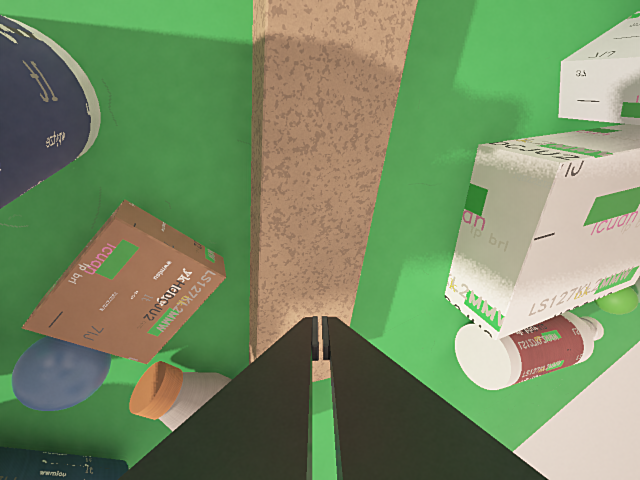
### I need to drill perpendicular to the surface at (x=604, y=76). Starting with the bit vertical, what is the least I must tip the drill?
90 degrees

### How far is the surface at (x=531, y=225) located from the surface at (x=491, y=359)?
16.6 centimetres

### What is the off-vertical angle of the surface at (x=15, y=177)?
0 degrees

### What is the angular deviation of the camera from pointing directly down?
35 degrees

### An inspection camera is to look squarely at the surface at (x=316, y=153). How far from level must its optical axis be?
90 degrees

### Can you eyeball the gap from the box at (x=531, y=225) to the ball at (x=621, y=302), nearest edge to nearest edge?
10.8 centimetres

